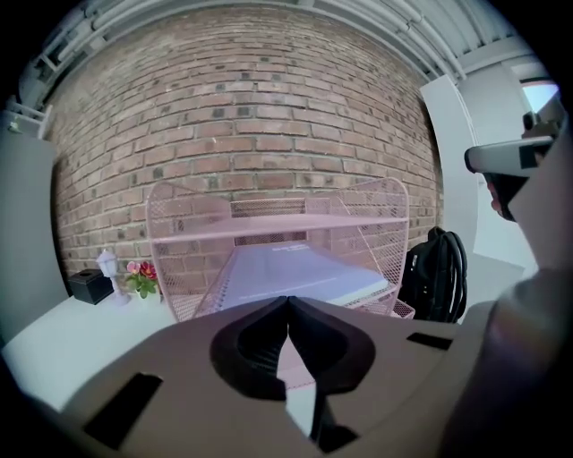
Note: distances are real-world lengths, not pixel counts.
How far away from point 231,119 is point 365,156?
0.501 meters

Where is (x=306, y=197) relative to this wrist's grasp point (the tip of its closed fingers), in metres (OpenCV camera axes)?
(0.058, -0.157, 0.309)

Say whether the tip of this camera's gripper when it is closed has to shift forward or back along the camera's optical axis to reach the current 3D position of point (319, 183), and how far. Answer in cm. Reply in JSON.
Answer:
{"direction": "forward", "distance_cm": 31.2}

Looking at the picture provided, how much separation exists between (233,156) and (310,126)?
276 millimetres

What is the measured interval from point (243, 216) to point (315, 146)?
1.082 ft

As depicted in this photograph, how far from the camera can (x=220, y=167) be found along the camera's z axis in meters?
0.350

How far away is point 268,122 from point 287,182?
0.205m

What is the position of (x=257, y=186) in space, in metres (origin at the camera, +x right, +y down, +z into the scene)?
(-0.083, -0.128, 0.381)

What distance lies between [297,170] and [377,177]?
1.148ft

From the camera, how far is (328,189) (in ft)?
1.417

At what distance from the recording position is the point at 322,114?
0.390 meters

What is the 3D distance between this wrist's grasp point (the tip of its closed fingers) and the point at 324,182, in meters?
0.399

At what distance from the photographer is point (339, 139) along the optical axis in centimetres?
41.7

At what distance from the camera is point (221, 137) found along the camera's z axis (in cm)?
33.5

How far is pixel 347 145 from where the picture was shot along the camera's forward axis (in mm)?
427

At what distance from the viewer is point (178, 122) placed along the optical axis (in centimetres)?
29.2

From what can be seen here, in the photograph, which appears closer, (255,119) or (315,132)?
(255,119)

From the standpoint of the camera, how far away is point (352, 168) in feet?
1.451

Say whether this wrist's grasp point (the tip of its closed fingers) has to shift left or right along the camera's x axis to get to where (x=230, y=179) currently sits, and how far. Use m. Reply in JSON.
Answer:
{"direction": "left", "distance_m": 0.168}

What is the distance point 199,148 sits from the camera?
12.79 inches

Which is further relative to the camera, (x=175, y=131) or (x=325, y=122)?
(x=325, y=122)

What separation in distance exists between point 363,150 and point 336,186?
212 mm

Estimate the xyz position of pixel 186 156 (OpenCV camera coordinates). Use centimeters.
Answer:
(-29.5, -21.8, 32.0)

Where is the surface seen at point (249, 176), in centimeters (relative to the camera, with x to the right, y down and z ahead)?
(-10.6, -15.6, 37.2)

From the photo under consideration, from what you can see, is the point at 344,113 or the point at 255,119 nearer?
the point at 255,119
